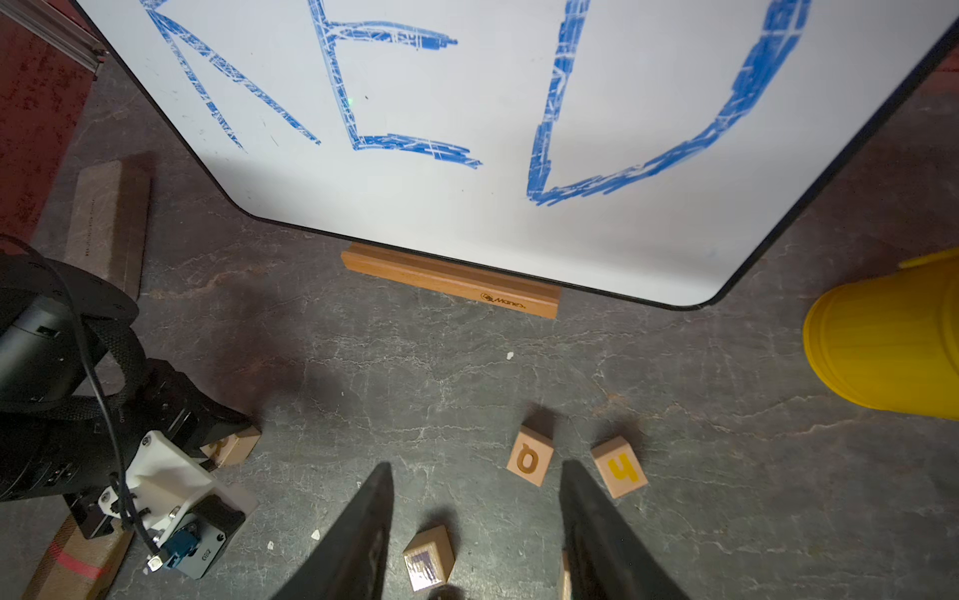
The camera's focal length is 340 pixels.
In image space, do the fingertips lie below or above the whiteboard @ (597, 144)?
below

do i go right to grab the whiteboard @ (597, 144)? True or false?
true

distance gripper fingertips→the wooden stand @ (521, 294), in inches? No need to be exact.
7 inches

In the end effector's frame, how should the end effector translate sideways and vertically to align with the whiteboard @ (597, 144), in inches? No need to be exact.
right by 2 inches; up by 3 inches

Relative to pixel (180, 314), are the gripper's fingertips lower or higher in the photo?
lower

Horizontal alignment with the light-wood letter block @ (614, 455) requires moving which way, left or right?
right

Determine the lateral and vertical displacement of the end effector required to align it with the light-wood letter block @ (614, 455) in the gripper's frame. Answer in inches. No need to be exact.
right by 4 inches; down by 5 inches

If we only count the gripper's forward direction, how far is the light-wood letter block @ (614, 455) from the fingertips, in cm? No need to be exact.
12 centimeters

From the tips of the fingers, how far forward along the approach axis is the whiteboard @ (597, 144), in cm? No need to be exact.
12 centimeters

